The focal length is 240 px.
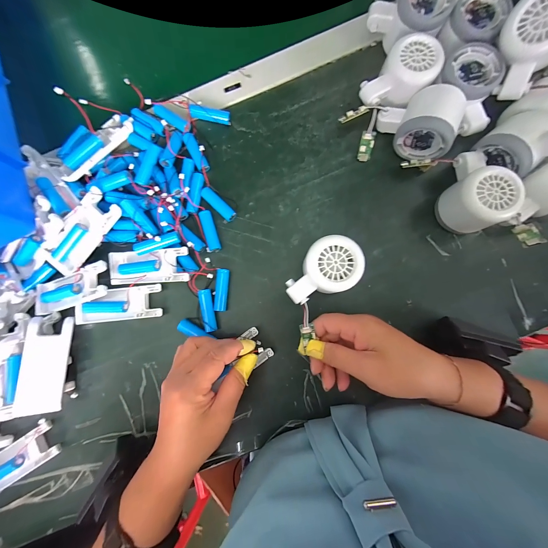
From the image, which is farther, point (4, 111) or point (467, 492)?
point (4, 111)

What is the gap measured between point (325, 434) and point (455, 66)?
16.00 inches

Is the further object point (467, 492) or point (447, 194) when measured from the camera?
point (447, 194)

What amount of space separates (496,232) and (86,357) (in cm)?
51.6

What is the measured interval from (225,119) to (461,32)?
10.96 inches

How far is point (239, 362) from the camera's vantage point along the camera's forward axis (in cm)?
23.9

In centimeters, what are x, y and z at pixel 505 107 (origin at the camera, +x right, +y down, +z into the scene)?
(26.1, -18.7, 26.5)

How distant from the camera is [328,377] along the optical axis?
0.812 ft

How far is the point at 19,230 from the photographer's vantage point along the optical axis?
0.937 feet

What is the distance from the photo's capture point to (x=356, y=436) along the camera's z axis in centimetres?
21.8

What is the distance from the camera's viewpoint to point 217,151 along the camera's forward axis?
31.0cm

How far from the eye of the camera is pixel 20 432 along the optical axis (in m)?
0.28

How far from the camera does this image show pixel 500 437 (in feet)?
0.62

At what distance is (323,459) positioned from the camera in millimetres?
211

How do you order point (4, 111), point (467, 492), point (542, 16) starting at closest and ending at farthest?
point (467, 492), point (542, 16), point (4, 111)

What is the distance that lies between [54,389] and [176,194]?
0.848ft

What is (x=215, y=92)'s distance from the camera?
311mm

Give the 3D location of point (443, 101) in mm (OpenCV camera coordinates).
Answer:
(180, -183, 250)

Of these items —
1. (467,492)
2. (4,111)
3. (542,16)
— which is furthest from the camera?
(4,111)

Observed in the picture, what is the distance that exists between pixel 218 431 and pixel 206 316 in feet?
0.39

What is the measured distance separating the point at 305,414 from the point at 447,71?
1.338 feet

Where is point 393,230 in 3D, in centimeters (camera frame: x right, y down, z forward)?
(14.5, -5.3, 28.8)

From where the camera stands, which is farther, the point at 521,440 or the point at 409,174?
the point at 409,174
